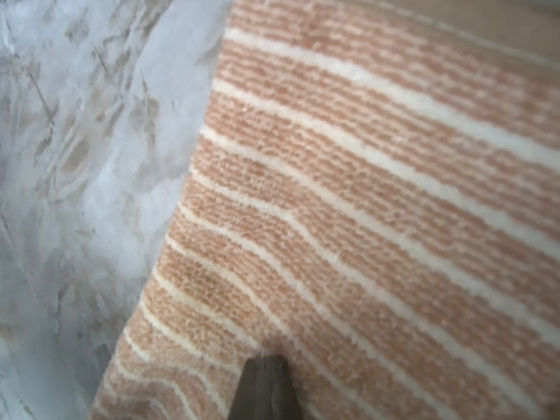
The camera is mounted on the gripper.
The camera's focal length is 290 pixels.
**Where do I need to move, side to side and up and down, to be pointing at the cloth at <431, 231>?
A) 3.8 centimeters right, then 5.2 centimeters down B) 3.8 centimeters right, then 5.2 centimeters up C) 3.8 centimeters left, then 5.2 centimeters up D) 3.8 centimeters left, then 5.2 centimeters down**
B

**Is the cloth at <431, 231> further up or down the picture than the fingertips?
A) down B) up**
B

